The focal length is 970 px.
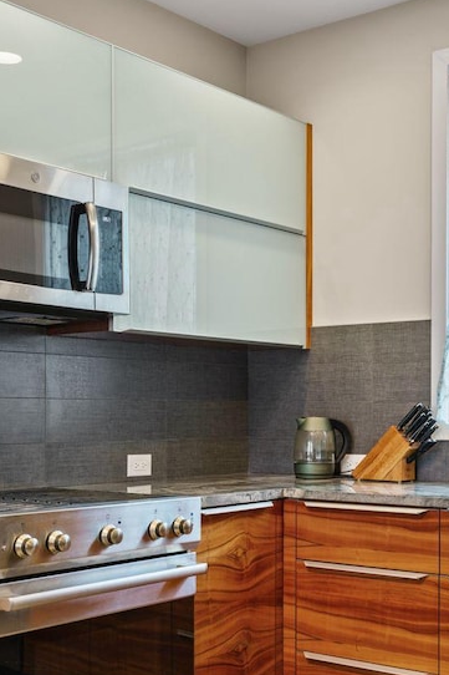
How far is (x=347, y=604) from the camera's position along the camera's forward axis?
2.98 metres

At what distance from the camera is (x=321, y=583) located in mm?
3042

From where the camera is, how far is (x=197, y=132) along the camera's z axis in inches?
132

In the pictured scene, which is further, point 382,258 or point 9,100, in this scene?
point 382,258

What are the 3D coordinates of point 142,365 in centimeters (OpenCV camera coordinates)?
(-30, 10, 355)

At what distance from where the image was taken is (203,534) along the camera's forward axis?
282cm

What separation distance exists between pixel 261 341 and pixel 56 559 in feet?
4.90

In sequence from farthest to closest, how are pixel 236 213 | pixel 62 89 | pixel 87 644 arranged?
pixel 236 213 → pixel 62 89 → pixel 87 644

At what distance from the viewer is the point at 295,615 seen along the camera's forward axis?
10.2ft

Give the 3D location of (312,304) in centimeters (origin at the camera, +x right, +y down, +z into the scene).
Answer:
(35, -13, 386)

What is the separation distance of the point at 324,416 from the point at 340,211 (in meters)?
0.80

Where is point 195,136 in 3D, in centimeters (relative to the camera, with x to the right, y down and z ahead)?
(-10, -67, 335)

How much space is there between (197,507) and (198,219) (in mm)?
1072

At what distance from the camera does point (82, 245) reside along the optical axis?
9.25ft

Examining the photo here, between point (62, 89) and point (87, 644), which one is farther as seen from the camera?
point (62, 89)

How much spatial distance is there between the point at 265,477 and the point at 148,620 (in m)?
1.17

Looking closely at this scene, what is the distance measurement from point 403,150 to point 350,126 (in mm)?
264

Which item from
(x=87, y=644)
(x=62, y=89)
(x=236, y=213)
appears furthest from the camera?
(x=236, y=213)

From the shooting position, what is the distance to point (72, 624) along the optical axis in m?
2.38

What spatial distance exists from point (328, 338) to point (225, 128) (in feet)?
2.93

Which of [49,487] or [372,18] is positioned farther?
[372,18]

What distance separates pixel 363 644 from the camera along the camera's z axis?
293 centimetres

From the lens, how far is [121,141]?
306cm
